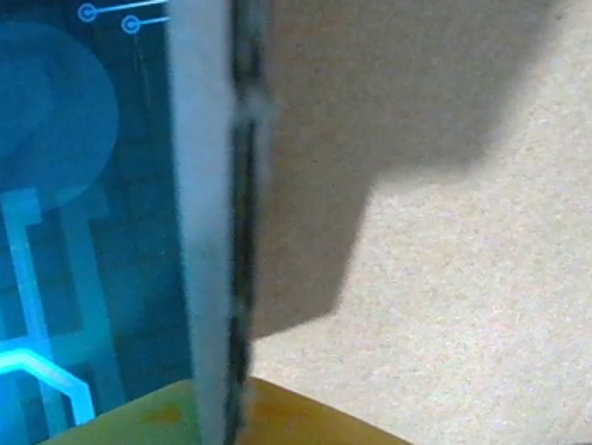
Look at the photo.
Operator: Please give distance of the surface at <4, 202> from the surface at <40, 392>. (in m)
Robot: ~0.18 m
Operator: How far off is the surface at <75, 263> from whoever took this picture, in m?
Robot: ~0.62 m
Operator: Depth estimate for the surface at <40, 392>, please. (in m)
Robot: ~0.61 m
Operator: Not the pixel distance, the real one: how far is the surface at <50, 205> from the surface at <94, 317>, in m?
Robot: ~0.11 m
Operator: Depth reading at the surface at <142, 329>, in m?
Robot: ~0.64 m
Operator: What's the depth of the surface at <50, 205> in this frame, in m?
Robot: ~0.61 m
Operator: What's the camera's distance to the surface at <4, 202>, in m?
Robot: ~0.59 m
